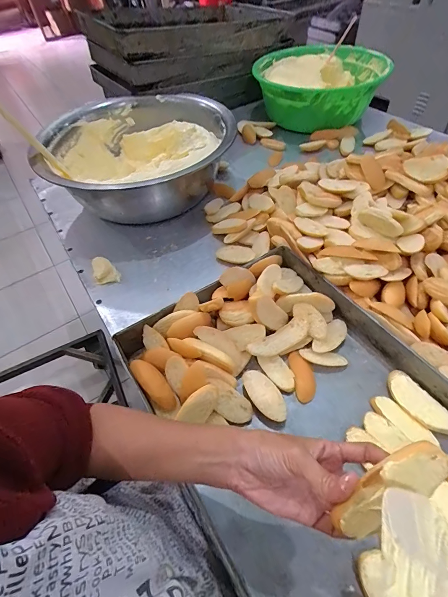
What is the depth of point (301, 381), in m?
0.497
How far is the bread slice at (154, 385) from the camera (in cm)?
48.2
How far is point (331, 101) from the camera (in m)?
0.991
